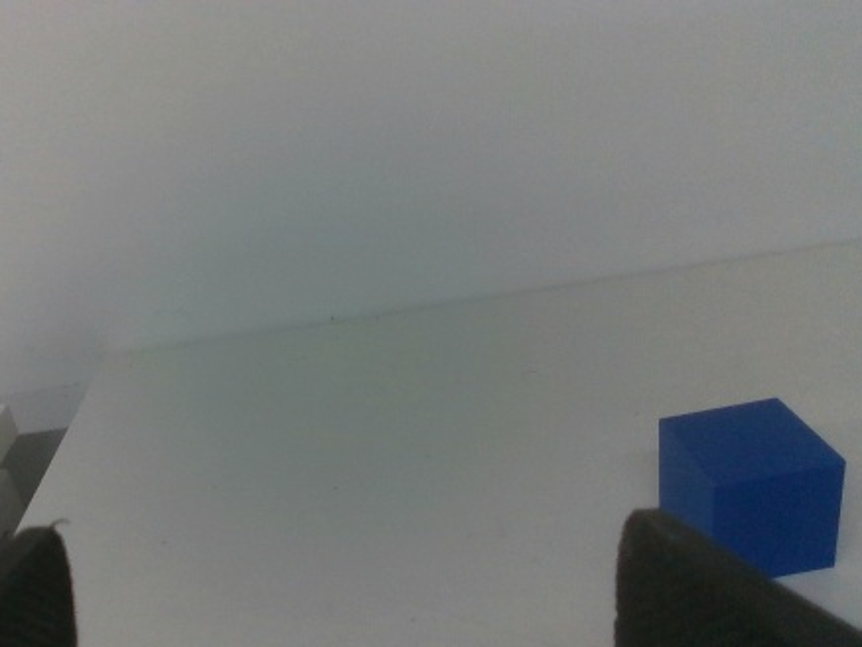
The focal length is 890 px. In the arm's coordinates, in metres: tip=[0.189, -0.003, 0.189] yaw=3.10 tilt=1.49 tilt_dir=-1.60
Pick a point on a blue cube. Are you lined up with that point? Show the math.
Blue cube: pixel (752, 472)
Where the gripper would land if it went straight down: below the image
Error right in the image ≈ 0.140 m
Error up in the image ≈ 0.185 m
Image right, in the arm's axes = (cos(yaw), sin(yaw)) = (cos(3.10), sin(3.10)) = (-0.999, 0.042)
Image up, in the arm's axes = (-sin(yaw), cos(yaw)) = (-0.042, -0.999)
Move = error right × image right + error up × image up = 0.140 × (-0.999, 0.042) + 0.185 × (-0.042, -0.999) = (-0.148, -0.179) m
Target = tip + move = (0.189, -0.003) + (-0.148, -0.179) = (0.041, -0.182) m
Length of the move = √((-0.148)² + (-0.179)²) = 0.232 m
Lined up (within 0.02 m)? 0.232 ≥ 0.02, so no
